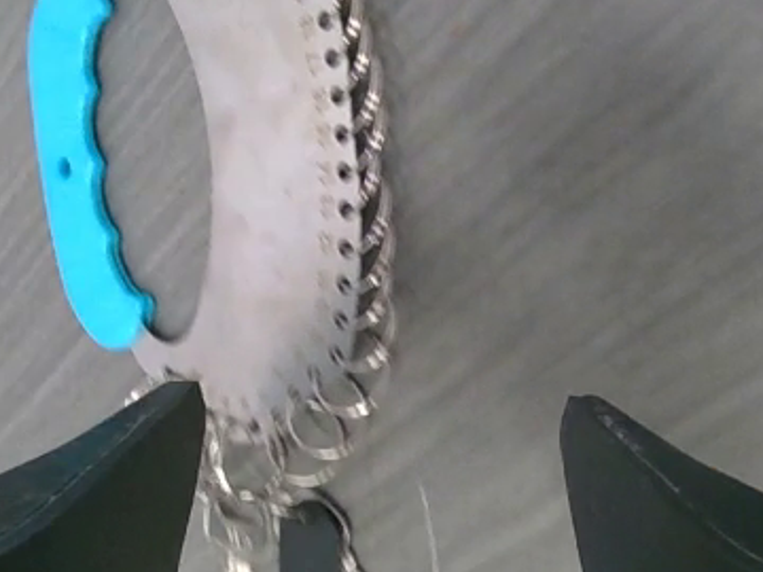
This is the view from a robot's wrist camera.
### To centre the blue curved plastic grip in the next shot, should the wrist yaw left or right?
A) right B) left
B

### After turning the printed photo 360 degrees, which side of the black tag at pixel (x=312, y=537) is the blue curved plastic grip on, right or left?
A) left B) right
A

